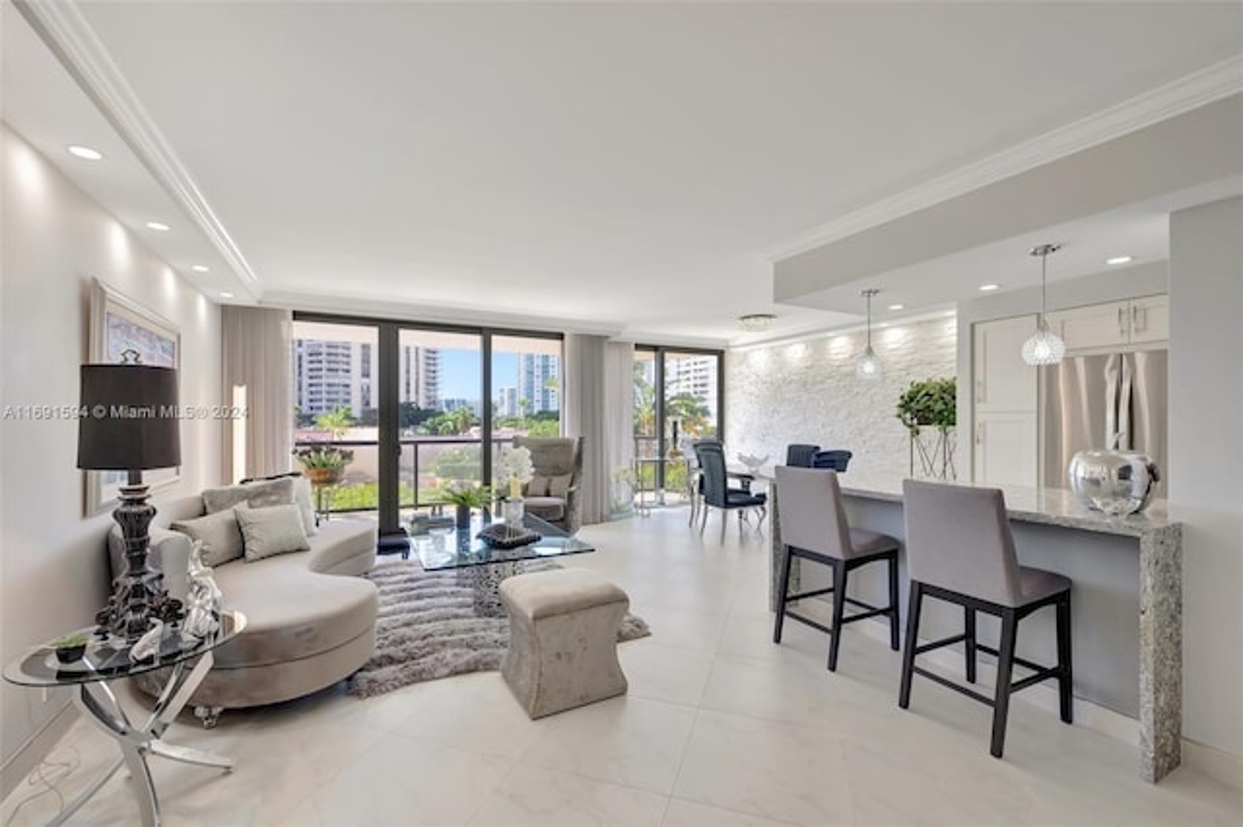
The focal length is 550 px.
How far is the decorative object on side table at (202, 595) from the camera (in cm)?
205.3
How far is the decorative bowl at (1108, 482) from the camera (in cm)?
221.5
